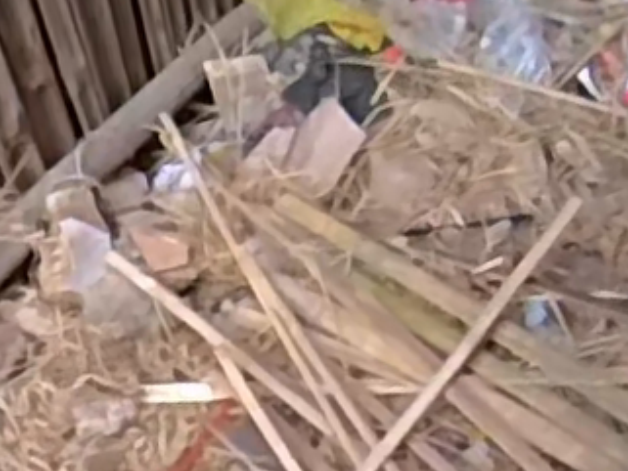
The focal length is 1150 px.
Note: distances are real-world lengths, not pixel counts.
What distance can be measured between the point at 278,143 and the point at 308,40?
185mm

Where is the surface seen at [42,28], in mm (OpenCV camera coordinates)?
(-261, -200, 1146)

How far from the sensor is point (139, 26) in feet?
4.184

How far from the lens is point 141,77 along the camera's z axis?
4.260 feet

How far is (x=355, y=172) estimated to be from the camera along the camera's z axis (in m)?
1.250

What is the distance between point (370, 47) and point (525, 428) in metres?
0.538

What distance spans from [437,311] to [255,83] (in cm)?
38.4

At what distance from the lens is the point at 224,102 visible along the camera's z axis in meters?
1.303

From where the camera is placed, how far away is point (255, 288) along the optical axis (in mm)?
1091

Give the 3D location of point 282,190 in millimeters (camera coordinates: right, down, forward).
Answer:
(-31, -46, 1197)

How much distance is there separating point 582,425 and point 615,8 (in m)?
0.621

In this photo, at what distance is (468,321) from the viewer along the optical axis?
1.059 m

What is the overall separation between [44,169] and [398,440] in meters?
0.463

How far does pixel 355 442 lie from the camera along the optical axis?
98.1cm

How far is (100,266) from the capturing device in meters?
1.132

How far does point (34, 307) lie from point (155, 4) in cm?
38.1

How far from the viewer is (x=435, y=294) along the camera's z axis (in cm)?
108.0

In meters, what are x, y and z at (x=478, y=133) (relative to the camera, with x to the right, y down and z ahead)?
(0.178, -0.110, 1.237)
